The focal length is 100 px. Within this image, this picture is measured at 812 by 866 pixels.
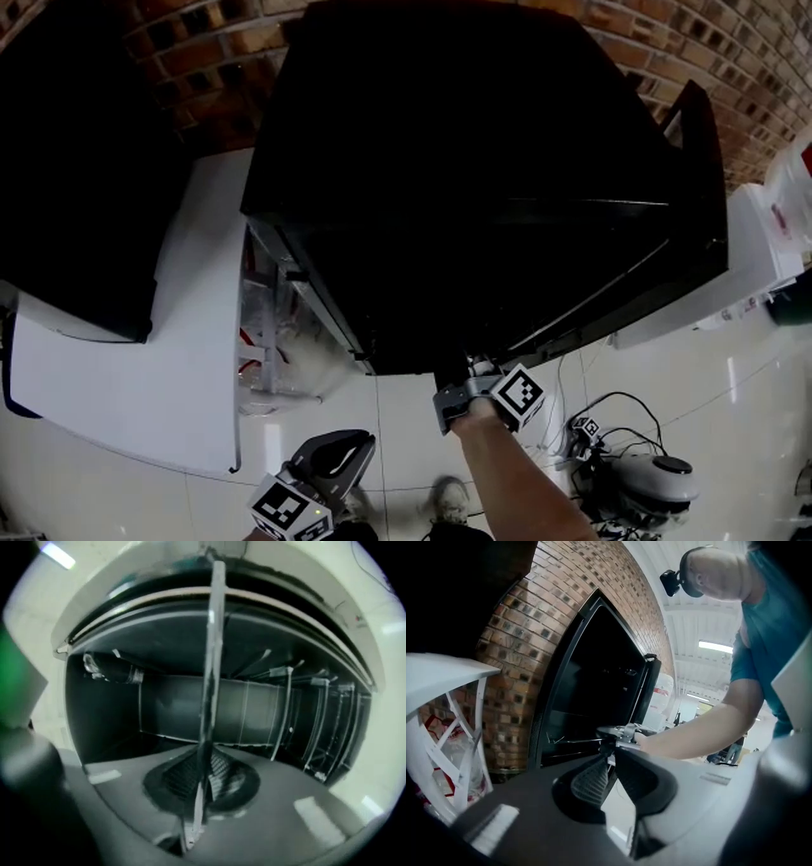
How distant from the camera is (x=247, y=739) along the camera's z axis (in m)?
0.387

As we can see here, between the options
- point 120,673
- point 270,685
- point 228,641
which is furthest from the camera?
point 270,685

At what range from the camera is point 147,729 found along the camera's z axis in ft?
1.309

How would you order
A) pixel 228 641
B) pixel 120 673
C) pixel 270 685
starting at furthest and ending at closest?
pixel 270 685
pixel 120 673
pixel 228 641

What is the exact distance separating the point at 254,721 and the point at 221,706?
0.527 ft

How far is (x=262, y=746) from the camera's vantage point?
385mm

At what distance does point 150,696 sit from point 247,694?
413mm

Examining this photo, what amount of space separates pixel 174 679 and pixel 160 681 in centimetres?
6.1

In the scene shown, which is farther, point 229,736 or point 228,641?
point 229,736

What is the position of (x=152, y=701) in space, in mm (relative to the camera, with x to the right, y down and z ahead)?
(-227, 3, 387)

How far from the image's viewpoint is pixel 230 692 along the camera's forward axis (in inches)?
14.64

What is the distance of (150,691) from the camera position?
383 mm

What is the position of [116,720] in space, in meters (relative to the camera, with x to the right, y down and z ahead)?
(-0.325, 0.076, 0.278)

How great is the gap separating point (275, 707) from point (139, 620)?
20.03 inches

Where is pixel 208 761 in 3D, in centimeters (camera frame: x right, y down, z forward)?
(0.4, 6.7, 9.4)

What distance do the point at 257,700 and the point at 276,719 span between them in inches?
5.36

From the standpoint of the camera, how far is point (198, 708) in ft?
1.242

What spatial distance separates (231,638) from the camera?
13.1 centimetres

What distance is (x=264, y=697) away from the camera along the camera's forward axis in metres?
0.367

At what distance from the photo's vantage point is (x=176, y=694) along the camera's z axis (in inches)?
14.93

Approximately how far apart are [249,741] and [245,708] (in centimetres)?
15.9

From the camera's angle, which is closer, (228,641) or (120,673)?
(228,641)
